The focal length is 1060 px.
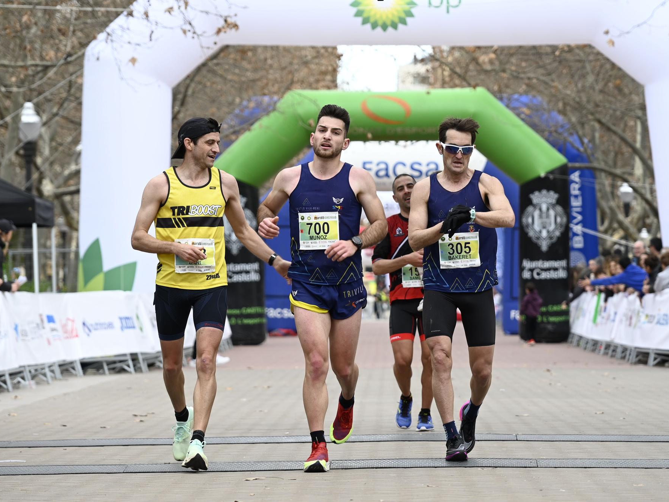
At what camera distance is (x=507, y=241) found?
2756 cm

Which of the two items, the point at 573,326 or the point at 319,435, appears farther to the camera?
the point at 573,326

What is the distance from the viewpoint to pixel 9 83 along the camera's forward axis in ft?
75.0

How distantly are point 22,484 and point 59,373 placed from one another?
8.05 metres

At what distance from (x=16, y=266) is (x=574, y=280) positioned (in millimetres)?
13091

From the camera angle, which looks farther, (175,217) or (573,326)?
(573,326)

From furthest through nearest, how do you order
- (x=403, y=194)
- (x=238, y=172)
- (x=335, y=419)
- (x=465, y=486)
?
(x=238, y=172) → (x=403, y=194) → (x=335, y=419) → (x=465, y=486)

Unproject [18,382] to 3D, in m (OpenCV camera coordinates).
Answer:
(-3.85, 1.60, 12.92)

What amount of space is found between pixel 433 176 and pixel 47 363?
26.0 ft

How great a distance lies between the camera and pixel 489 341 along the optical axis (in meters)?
6.67

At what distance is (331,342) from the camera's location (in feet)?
22.0

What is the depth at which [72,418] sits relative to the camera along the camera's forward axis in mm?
9470

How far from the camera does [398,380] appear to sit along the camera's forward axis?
8278mm

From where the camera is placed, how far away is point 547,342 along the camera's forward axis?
867 inches

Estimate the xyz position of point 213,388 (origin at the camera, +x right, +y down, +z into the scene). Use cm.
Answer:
(-74, 84, 646)

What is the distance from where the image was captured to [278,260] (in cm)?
687

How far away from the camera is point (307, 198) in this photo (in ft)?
21.7

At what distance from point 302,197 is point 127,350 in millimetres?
8982

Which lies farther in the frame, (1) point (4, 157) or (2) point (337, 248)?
(1) point (4, 157)

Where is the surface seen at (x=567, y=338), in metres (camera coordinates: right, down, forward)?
(4.87, 1.83, 22.12)

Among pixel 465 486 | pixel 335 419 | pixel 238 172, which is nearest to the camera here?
pixel 465 486

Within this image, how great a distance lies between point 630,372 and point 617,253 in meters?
6.95

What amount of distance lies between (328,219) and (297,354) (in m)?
13.1
